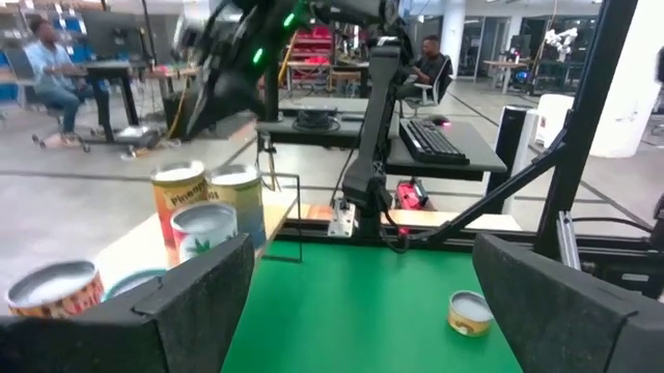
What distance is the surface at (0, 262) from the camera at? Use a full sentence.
The surface at (0, 262) is at a depth of 1.948 m.
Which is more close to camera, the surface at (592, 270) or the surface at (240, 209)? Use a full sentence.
Comparing the surface at (592, 270) with the surface at (240, 209), the nearer to the camera is the surface at (240, 209).
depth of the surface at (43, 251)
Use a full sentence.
Seen from the camera, the surface at (43, 251) lies at a depth of 2.056 m.
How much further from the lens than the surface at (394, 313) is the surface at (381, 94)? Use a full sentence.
Seen from the camera, the surface at (381, 94) lies further off than the surface at (394, 313) by about 0.082 m.
